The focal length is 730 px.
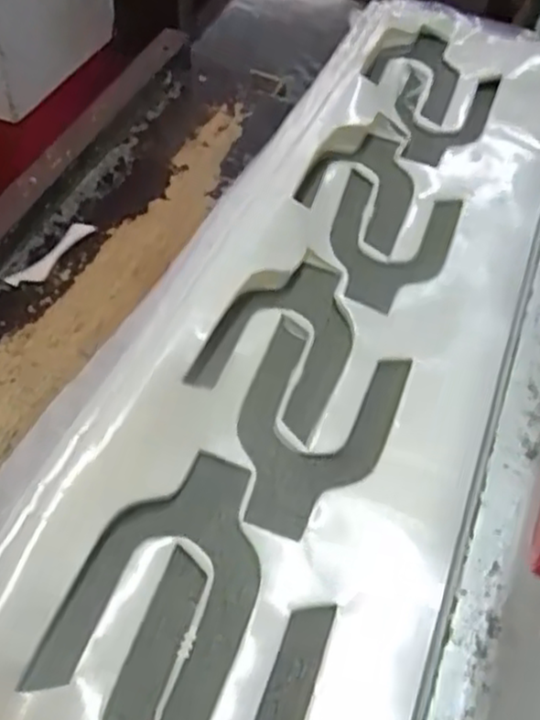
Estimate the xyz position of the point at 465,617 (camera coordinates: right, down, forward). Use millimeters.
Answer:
(94, 124, 354)

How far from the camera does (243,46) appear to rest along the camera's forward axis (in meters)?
0.876

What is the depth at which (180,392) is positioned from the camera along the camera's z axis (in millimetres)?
504

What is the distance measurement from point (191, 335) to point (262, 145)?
0.272 metres

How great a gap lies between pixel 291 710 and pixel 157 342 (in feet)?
0.837

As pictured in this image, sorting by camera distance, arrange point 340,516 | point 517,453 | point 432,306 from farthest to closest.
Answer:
point 432,306 > point 340,516 > point 517,453

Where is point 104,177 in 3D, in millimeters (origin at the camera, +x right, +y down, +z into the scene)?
(-154, -171, 683)

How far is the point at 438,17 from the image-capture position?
81.5 centimetres

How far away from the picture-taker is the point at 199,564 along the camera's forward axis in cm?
45.2

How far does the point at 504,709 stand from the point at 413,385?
10.28 inches

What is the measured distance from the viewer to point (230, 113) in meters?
0.752

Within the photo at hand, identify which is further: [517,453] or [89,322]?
[89,322]

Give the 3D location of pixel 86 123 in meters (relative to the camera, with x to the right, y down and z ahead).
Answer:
(-0.165, -0.213, 0.657)

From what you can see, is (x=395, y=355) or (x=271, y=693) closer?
(x=271, y=693)

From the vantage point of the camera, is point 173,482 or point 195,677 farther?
point 173,482

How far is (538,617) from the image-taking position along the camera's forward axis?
1.141ft

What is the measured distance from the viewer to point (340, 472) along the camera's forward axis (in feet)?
1.636

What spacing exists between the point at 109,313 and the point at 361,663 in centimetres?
31.8

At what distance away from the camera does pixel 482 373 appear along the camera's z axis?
0.548 meters

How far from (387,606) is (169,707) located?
13.8 centimetres

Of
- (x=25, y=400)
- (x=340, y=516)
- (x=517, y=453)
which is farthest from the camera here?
(x=25, y=400)

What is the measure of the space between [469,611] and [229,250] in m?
0.350

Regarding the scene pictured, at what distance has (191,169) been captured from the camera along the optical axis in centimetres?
69.0
